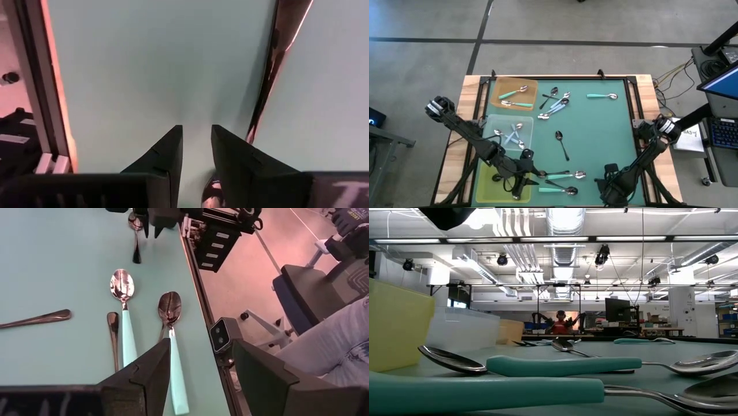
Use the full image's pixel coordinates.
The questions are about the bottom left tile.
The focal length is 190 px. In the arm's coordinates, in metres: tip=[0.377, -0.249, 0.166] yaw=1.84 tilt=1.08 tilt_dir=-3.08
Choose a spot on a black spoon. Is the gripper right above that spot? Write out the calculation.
Black spoon: pixel (113, 338)
Going straight down, the gripper lands at: (146, 409)
Offset right in the picture ≈ -0.060 m
Offset up in the picture ≈ 0.088 m
Picture right, in the arm's axes = (cos(yaw), sin(yaw)) = (cos(1.84), sin(1.84)) = (-0.266, 0.964)
Picture up, in the arm's axes = (-sin(yaw), cos(yaw)) = (-0.964, -0.266)
Move = offset right × picture right + offset up × picture up = -0.060 × (-0.266, 0.964) + 0.088 × (-0.964, -0.266) = (-0.069, -0.081) m
Target = tip + move = (0.377, -0.249) + (-0.069, -0.081) = (0.308, -0.330) m
Distance to move = √((-0.069)² + (-0.081)²) = 0.106 m
Lined up (within 0.02 m)? 0.106 ≥ 0.02, so no
